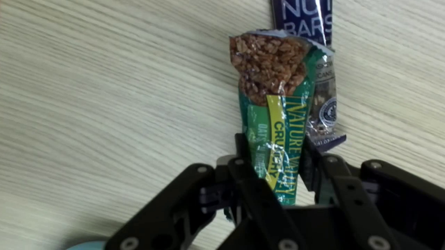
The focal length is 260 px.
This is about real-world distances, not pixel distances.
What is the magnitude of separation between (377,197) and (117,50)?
0.182 meters

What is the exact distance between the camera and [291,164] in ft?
0.484

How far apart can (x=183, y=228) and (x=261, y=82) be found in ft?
0.264

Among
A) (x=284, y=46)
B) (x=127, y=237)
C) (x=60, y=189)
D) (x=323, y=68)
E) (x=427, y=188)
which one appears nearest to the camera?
(x=127, y=237)

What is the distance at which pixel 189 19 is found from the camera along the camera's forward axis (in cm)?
17.3

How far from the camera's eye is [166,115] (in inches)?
7.94

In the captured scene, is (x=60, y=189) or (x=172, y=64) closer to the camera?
(x=172, y=64)

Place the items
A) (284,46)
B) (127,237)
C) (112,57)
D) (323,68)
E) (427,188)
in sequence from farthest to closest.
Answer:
(112,57) → (323,68) → (284,46) → (427,188) → (127,237)

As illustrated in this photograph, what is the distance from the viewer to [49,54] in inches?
7.25

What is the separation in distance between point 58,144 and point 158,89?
10.1cm

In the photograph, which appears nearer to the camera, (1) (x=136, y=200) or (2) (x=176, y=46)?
(2) (x=176, y=46)

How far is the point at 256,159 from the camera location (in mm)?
146

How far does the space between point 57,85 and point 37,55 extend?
2.3cm

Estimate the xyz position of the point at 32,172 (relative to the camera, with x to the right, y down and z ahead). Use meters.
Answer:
(-0.170, 0.042, 0.226)

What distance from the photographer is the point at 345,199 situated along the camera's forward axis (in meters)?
0.093

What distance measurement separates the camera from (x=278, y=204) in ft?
0.299

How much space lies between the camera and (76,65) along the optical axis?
0.187m

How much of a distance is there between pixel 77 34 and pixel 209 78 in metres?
0.097

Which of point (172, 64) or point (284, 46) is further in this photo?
point (172, 64)

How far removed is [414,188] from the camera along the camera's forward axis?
0.343 feet

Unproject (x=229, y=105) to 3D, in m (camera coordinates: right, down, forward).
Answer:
(0.004, -0.015, 0.197)

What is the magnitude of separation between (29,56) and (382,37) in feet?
0.821

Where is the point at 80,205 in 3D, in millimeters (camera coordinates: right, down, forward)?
(-135, 76, 240)
